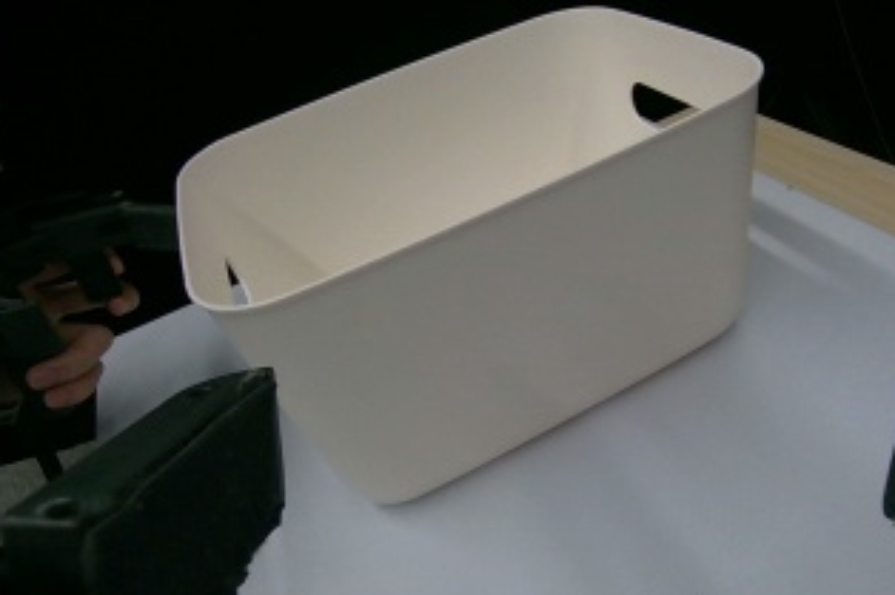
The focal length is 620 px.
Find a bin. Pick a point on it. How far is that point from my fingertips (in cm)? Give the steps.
Where the fingertips would meet: at (569, 377), depth ~ 11.2 cm
Bin: at (466, 234), depth ~ 22.7 cm
Forward = object depth - fingertip depth = 22.7 - 11.2 = 11.5 cm
Right of the fingertips ~ -2.9 cm
Down from the fingertips ~ -4.6 cm
Straight-line distance = sqrt(forward**2 + right**2 + down**2) = sqrt(11.5**2 + (-2.9)**2 + (-4.6)**2) = 12.7 cm
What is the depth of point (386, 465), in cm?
28.7
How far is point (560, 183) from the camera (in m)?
0.233
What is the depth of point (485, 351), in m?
0.268
